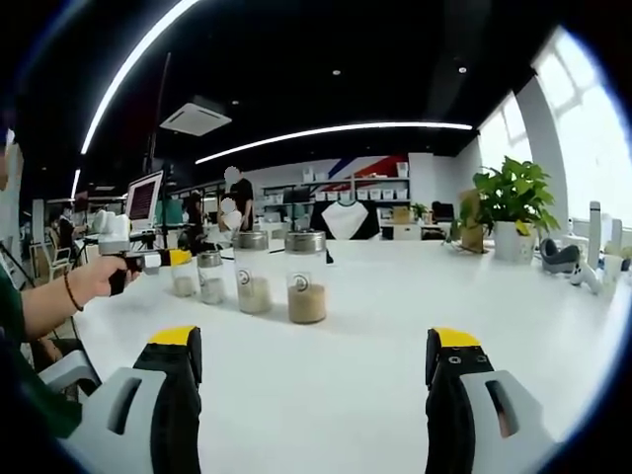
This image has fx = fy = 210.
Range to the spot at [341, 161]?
About 16.2 ft
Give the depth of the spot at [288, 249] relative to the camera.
About 0.9 ft
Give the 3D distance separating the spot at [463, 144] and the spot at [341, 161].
About 9.8 ft
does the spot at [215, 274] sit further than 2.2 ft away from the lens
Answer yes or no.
No
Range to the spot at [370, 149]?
About 15.4 ft
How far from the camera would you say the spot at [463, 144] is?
About 10.9 ft
